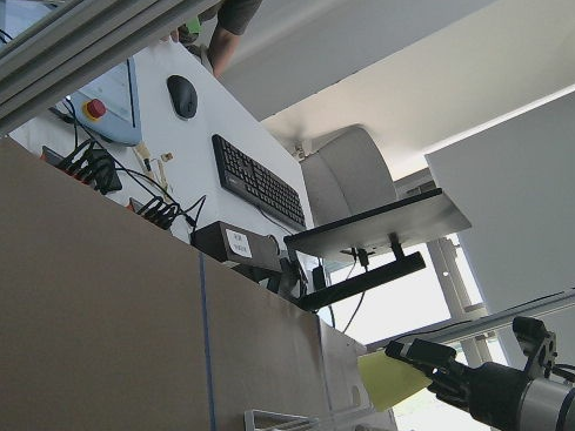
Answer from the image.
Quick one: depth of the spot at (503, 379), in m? 0.679
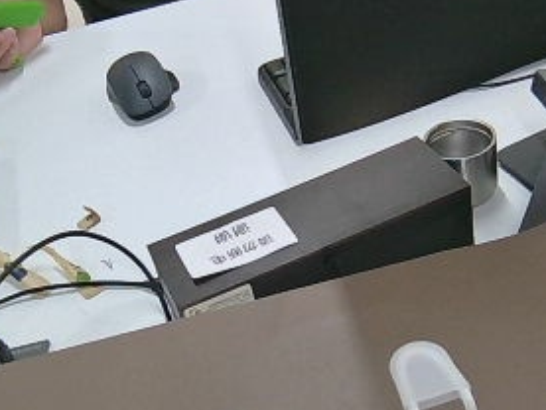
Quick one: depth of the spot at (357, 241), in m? 0.647
